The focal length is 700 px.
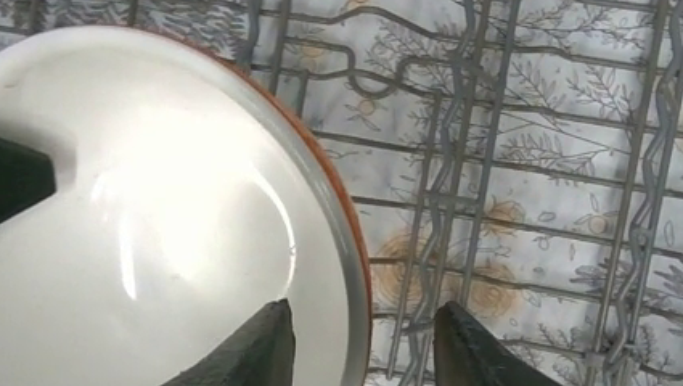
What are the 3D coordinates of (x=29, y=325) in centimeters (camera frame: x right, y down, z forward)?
(-8.4, 3.6, 18.7)

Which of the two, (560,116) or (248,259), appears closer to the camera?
(248,259)

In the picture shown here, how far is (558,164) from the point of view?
349 mm

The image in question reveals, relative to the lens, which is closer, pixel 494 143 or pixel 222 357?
pixel 222 357

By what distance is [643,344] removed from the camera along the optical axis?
340 millimetres

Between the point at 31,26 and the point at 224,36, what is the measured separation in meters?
0.11

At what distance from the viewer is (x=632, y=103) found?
0.34 metres

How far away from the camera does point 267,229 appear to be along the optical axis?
0.19 m

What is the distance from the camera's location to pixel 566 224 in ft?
1.14

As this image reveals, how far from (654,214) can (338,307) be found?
0.812 feet

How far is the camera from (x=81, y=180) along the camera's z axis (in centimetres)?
19.0

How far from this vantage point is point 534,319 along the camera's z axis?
350mm

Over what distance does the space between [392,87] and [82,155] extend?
0.20 metres

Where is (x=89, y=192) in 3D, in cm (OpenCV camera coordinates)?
(-6.9, 0.0, 19.2)

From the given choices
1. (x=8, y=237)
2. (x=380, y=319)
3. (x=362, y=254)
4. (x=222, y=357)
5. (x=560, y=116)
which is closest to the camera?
(x=222, y=357)

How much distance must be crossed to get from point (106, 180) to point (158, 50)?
0.06 m

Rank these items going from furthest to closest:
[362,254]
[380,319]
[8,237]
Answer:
1. [380,319]
2. [8,237]
3. [362,254]

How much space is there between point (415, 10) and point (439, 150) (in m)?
0.07

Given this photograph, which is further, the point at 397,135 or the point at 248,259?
the point at 397,135

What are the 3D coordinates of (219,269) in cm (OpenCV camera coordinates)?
(-3.4, 2.1, 19.4)

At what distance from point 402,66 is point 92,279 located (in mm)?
214

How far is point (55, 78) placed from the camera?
0.16 m

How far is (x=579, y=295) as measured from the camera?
344 millimetres
